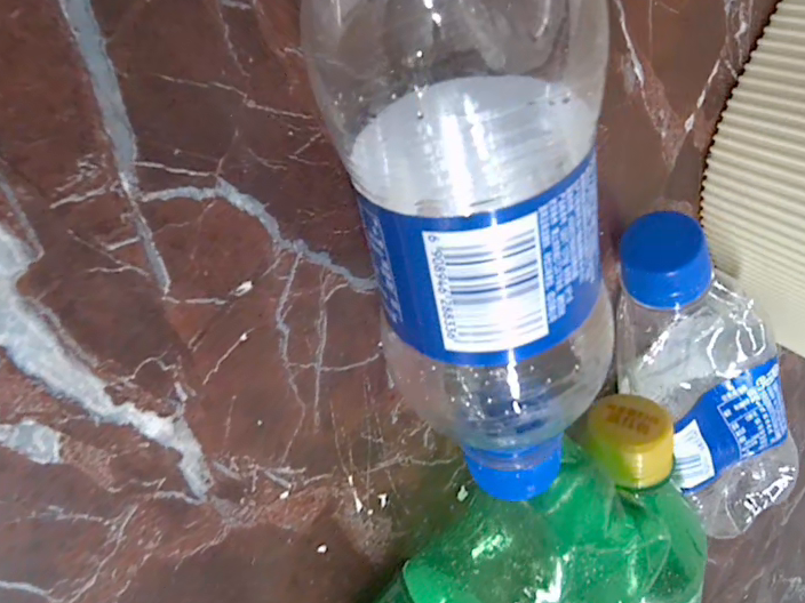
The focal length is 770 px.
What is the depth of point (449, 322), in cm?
17.8
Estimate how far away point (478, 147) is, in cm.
14.9
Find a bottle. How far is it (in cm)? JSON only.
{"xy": [698, 356], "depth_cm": 30.3}
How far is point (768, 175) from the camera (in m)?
0.296
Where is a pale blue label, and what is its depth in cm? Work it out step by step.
Position in the image: (492, 281)
Opposite edges: (380, 290), (600, 249)
Apparent size = √((600 − 380)² + (290 − 249)²) = 224 px
Physical size ≈ 5.2 cm
Distance = focal length × physical size / apparent size = 770 × 5.2 / 224 = 17.9 cm
